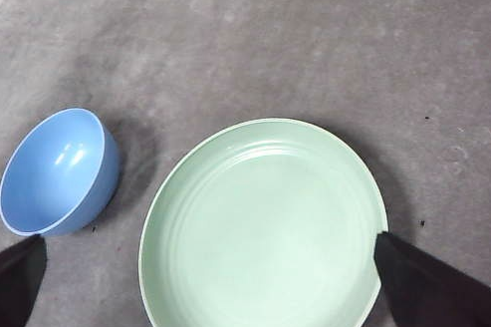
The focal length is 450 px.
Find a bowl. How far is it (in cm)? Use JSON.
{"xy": [58, 173], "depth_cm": 50.4}
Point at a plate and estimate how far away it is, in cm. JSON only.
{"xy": [262, 245], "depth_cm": 35.2}
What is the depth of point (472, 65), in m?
0.345
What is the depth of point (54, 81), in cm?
61.8
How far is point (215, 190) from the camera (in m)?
0.394
